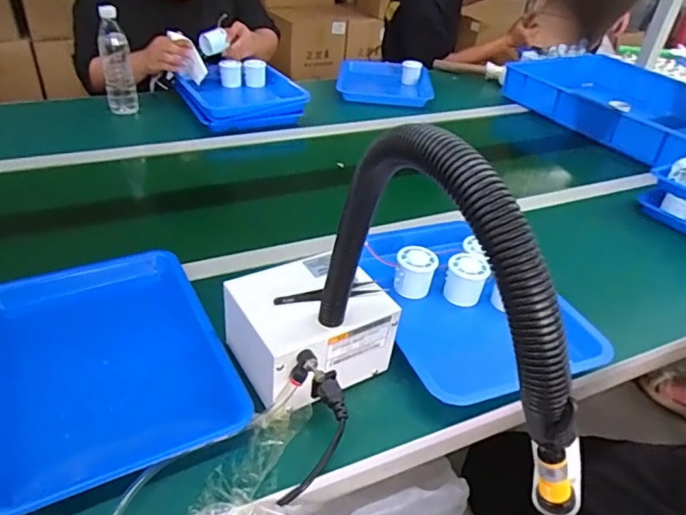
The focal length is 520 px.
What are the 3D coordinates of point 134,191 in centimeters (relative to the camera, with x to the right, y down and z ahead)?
(-53.6, -16.9, 131.0)

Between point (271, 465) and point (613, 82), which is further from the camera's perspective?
point (613, 82)

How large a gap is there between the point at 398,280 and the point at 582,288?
1.850ft

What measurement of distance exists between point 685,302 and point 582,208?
0.270 meters

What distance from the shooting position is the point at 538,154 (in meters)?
1.492

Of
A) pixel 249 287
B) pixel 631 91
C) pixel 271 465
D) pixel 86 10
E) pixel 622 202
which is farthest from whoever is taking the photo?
pixel 631 91

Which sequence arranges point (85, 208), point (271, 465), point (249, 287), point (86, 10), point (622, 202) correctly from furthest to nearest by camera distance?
point (86, 10) > point (622, 202) > point (85, 208) > point (249, 287) > point (271, 465)

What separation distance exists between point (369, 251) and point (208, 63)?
82.3 cm

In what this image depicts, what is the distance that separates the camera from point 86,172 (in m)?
1.115

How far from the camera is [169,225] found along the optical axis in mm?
1122

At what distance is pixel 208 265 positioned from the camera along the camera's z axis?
2.489 feet

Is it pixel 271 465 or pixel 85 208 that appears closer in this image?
pixel 271 465

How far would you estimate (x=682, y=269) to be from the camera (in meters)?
1.030

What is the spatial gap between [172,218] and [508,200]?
962mm

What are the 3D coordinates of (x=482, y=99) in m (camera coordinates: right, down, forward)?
(0.414, -0.467, 1.561)

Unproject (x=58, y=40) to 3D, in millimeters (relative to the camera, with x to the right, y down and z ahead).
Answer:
(-1333, -1016, 2404)

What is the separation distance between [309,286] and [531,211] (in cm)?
64.3

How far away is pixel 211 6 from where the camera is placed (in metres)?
1.442

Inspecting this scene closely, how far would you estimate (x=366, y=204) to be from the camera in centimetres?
44.4

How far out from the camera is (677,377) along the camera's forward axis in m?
1.544

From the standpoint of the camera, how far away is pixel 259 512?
0.474 metres

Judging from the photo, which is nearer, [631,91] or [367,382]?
[367,382]

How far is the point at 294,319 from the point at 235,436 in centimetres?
13.4
